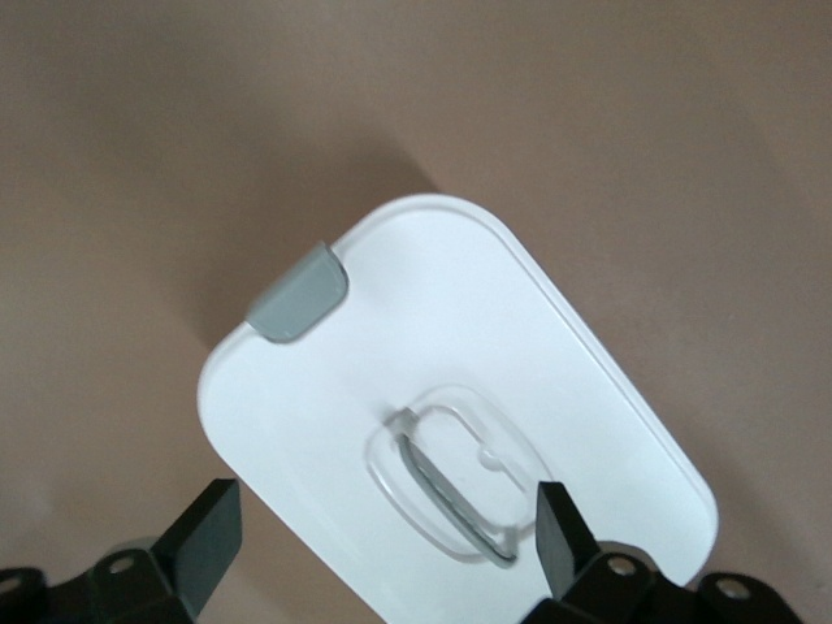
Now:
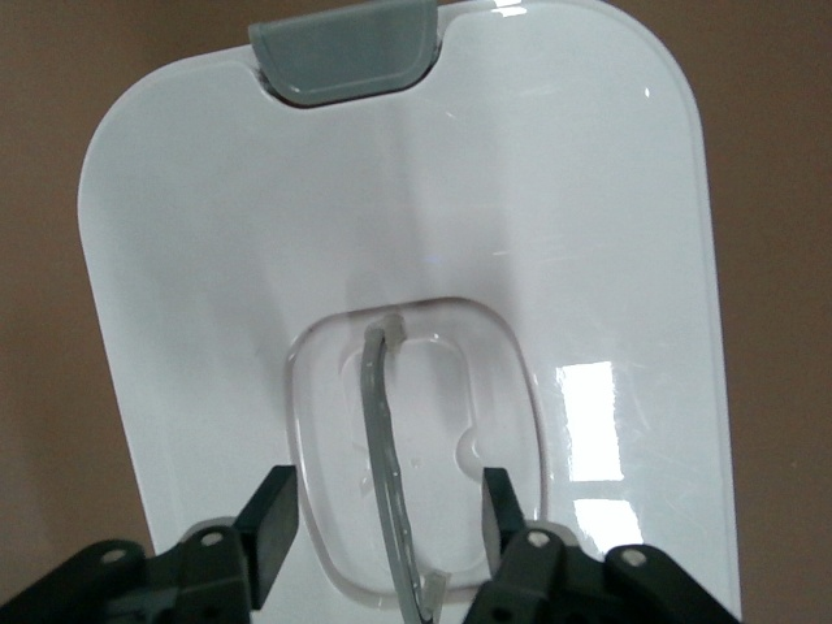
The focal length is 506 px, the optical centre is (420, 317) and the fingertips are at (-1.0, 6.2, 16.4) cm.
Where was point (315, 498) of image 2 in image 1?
[418, 520]
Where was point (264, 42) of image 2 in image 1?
[257, 322]
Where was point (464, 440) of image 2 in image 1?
[480, 453]
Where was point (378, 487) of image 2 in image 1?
[441, 509]
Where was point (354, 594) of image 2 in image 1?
[467, 559]
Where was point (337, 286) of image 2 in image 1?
[367, 415]
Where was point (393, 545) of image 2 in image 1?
[466, 533]
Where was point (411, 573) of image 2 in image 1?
[487, 541]
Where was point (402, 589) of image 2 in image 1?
[484, 551]
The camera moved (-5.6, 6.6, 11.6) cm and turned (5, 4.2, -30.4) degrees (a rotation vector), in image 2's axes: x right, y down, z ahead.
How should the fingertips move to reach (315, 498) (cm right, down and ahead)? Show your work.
In image 1: (418, 520)
Lens distortion: small
With the camera's turn undone = (418, 520) rotated by (-5, -4.2, 30.4) degrees = (262, 533)
Parallax in x = 262 - 315 = -53 px
Pixels from centre = 262 - 420 = -158 px
Depth = (focal length * move right - pixels from centre * move ahead) / parallax = (506 * (-5.6) - (-158) * 11.6) / (-53) = (-2833.6 - (-1832.8)) / (-53) = -1000.8 / (-53) = 18.9 cm
Right of the camera = (x - centre x) * depth / focal length = (315 - 420) * 18.9 / 506 = -3.9 cm
Down from the camera = (y - centre y) * depth / focal length = (498 - 317) * 18.9 / 506 = 6.8 cm
Offset = (right, down, depth) - fingertips = (-3.9, 6.8, 18.9) - (-1.0, 6.2, 16.4) = (-2.9, 0.6, 2.5) cm
Would the fingertips close on that exact spot? no
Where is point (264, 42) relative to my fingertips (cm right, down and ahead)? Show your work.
In image 1: (257, 322)
Lens distortion: small
With the camera's turn undone = (257, 322) rotated by (-5, -4.2, 30.4) degrees = (226, 270)
Parallax in y = 270 - 42 = 228 px
Pixels from centre = 270 - 317 = -47 px
Depth = (focal length * move down - pixels from centre * move ahead) / parallax = (506 * 6.6 - (-47) * 11.6) / 228 = (3339.6 - (-545.2)) / 228 = 3884.8 / 228 = 17.0 cm
Right of the camera ≈ -5.3 cm
Down from the camera ≈ -9.4 cm
Offset = (right, down, depth) - fingertips = (-5.3, -9.4, 17.0) - (-1.0, 6.2, 16.4) = (-4.3, -15.6, 0.6) cm
Would the fingertips close on that exact spot? no
